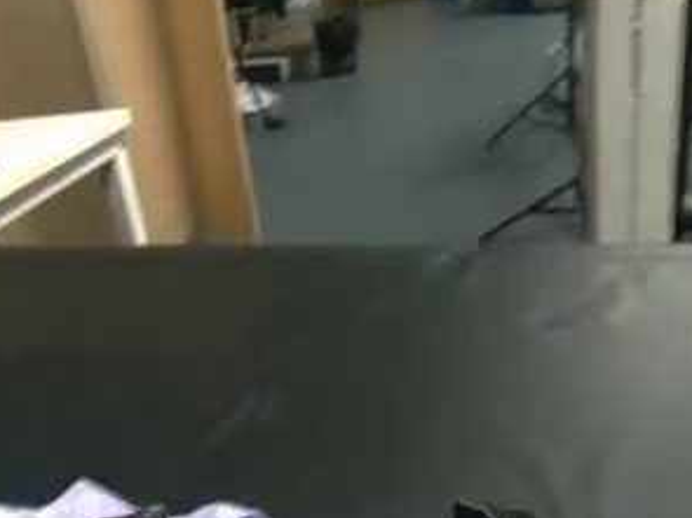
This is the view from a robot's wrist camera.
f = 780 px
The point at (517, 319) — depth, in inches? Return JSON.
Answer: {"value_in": 20.8}
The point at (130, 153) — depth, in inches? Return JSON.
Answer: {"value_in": 87.9}
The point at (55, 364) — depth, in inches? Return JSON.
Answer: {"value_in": 21.7}
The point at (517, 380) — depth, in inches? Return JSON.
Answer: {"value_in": 18.3}
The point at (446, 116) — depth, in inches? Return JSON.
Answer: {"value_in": 156.6}
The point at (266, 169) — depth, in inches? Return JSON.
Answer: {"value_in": 142.4}
